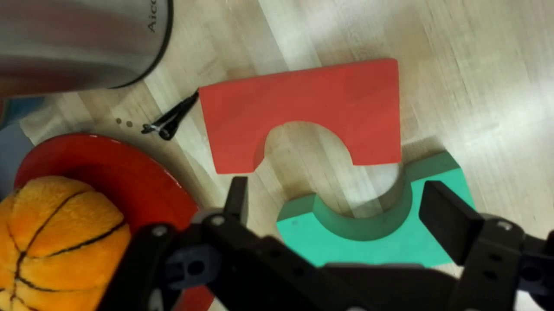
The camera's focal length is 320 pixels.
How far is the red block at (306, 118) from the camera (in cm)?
24.9
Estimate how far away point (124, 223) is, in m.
0.34
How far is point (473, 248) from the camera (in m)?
0.10
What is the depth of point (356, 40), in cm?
24.9
